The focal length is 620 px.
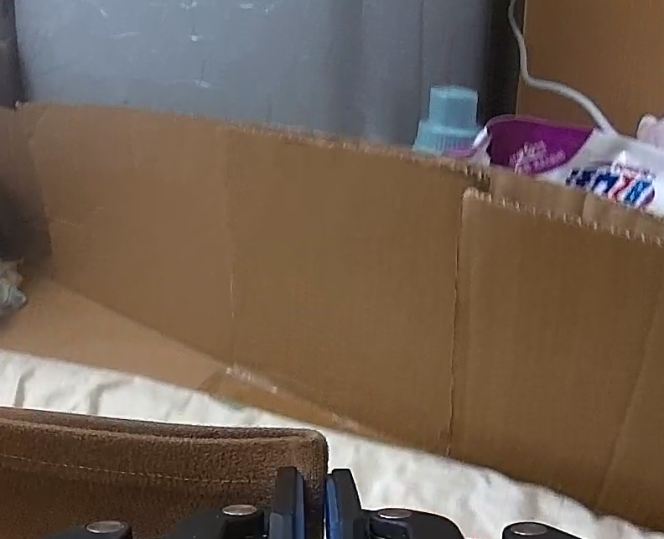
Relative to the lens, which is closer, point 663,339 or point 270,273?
point 663,339

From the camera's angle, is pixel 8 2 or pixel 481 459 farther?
pixel 8 2

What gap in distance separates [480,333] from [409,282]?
0.057 meters

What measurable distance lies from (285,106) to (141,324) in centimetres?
27.0

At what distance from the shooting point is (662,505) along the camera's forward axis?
1.120 feet

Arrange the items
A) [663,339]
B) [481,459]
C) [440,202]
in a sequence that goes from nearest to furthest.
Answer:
[663,339] < [440,202] < [481,459]

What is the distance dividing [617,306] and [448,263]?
10.8 centimetres

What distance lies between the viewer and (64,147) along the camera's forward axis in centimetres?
57.1

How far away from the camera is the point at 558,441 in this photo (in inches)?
14.59

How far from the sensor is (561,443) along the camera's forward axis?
0.370 meters

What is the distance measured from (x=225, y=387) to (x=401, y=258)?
0.683ft

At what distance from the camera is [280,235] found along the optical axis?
1.483ft

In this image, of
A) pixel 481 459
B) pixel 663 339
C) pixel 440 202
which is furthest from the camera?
pixel 481 459

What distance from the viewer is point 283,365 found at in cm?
49.9

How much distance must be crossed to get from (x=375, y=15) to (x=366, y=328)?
238 mm

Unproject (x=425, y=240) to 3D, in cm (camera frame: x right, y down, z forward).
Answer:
(5.7, -1.8, 38.1)

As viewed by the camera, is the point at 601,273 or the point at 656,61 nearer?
the point at 601,273

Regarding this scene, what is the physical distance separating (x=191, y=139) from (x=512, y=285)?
0.270 metres

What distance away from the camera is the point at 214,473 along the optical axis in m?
0.144

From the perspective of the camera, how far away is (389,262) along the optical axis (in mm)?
402

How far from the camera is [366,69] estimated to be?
469 mm

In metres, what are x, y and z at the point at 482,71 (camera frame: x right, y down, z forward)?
(0.154, -0.205, 0.609)

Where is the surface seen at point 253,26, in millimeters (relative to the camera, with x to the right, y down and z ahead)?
(-59, -189, 457)
